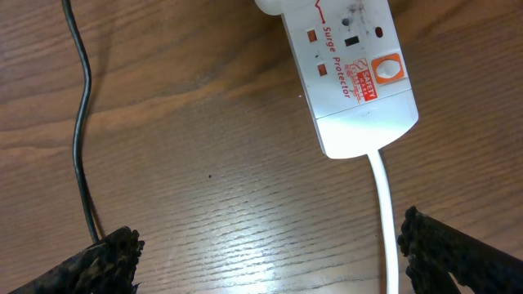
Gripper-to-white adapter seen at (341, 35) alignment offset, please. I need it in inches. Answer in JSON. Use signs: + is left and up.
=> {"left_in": -2.0, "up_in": 2.6}
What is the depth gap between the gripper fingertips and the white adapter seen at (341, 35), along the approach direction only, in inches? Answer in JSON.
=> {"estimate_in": 4.2}
